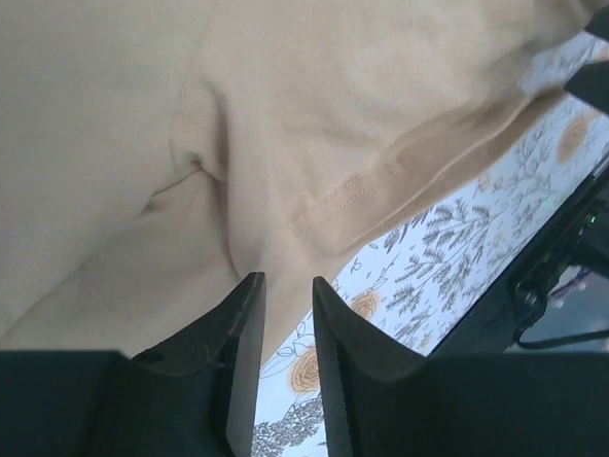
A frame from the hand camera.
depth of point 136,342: 16 cm
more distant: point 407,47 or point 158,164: point 407,47
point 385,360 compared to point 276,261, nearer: point 385,360
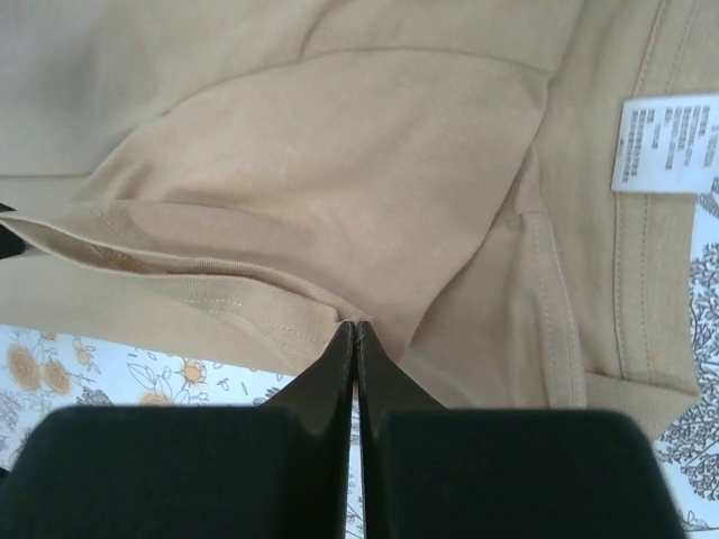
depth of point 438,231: 18 cm
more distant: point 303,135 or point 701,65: point 303,135
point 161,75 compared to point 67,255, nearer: point 67,255
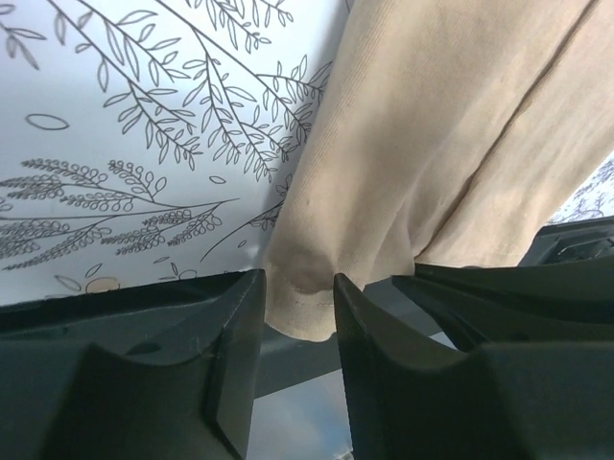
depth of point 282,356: 23 cm
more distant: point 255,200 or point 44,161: point 255,200
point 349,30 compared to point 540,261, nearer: point 349,30
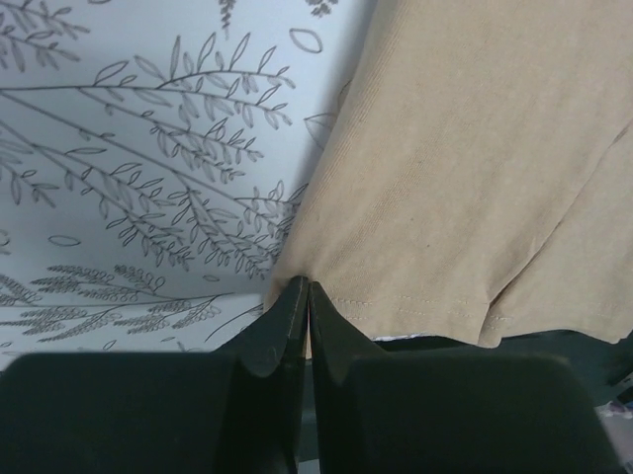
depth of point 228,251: 13 cm
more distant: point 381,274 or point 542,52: point 381,274
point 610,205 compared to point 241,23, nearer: point 241,23
